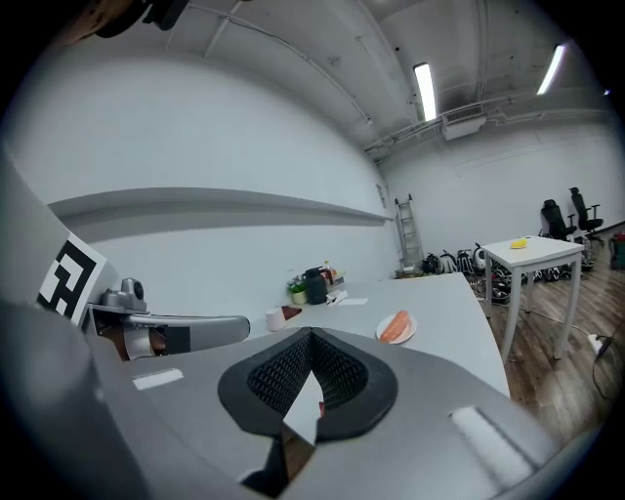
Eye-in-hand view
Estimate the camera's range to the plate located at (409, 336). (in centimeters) 33.5 cm
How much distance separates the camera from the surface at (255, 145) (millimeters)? 824 mm
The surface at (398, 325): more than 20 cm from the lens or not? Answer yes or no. yes
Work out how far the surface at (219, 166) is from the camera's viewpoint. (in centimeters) 64.1 cm
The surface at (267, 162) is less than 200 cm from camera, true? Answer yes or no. yes
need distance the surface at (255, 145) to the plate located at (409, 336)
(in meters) 1.251 m
